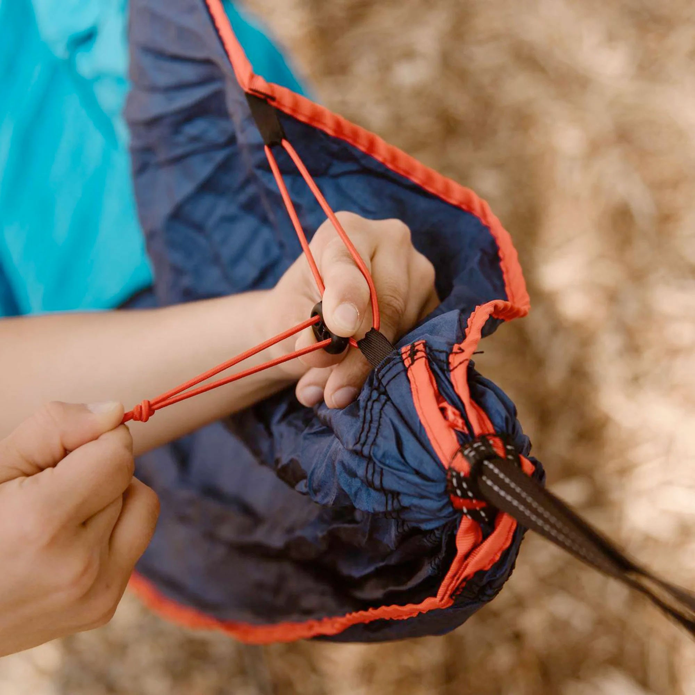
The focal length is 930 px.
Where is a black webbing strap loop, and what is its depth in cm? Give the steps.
Pixel: (265, 120)
Endpoints: (246, 91), (278, 144)
Size in pixels = sqrt((278 - 246)^2 + (144 - 91)^2) = 62 px
Real size: about 3.8 cm
Depth = focal length * real size / size in pixels = 930 * 3.8 / 62 = 57.0 cm
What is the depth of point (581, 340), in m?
0.811
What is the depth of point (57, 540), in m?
0.440
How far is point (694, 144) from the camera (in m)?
0.841
